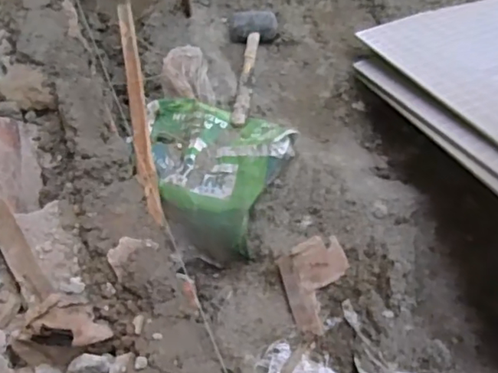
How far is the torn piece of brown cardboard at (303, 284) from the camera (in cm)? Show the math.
Edges: (315, 235), (315, 336)
Real span ≈ 15.3 cm
Span in the image = 336 - 235 = 101 px
Focal length ≈ 560 px
Distance = focal length · real span / span in the image = 560 · 15.3 / 101 = 84.8 cm
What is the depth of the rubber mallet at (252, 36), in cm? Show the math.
Edges: (243, 11), (243, 124)
Real span ≈ 22.3 cm
Span in the image = 124 - 11 = 113 px
Distance = focal length · real span / span in the image = 560 · 22.3 / 113 = 110.5 cm
